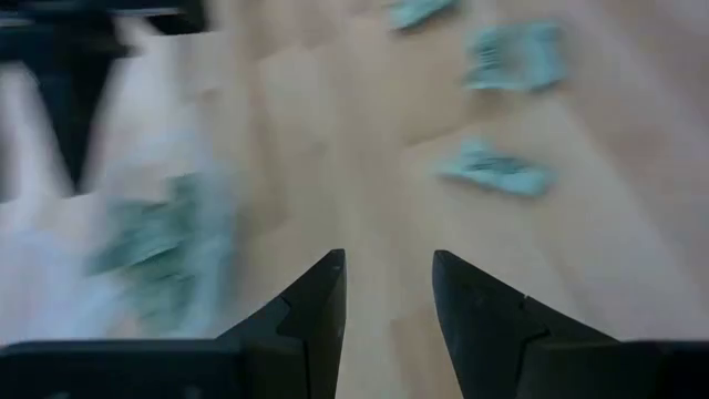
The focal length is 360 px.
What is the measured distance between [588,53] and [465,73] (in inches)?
2.64

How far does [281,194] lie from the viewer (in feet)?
0.805

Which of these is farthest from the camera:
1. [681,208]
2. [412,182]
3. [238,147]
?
[238,147]

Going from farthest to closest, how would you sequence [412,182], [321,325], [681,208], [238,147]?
[238,147] > [412,182] > [681,208] > [321,325]

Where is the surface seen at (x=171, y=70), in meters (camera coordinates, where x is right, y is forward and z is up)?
(-0.183, 0.350, 0.130)

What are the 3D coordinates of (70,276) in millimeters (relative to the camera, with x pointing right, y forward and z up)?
(-241, 297, -62)

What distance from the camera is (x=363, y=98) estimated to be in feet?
0.817

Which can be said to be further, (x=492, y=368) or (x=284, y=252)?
(x=284, y=252)

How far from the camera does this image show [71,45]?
152 millimetres

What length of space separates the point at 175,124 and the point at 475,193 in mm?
265

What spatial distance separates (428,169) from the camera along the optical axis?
21.2 centimetres

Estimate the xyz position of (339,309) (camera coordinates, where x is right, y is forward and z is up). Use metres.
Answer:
(-0.004, 0.087, -0.026)

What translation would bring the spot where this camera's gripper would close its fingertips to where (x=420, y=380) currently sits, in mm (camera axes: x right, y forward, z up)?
(20, 65, -68)

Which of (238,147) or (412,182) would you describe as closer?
(412,182)

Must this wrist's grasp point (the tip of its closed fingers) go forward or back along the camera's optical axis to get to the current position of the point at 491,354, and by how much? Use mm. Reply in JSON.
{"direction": "back", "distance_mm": 40}

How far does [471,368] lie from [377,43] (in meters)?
0.239

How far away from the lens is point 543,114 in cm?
19.7

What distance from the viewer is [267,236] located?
23.7 centimetres

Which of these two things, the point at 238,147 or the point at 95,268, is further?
the point at 238,147

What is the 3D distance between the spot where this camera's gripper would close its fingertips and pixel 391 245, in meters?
0.095

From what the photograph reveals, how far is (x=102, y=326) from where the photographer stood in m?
0.261

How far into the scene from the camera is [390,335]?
18.7 centimetres

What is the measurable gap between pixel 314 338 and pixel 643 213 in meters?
0.173

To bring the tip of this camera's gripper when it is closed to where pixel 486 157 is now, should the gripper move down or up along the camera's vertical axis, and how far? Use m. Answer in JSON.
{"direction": "up", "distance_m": 0.044}

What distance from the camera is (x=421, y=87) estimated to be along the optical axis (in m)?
0.234

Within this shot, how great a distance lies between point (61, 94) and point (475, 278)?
0.183 m
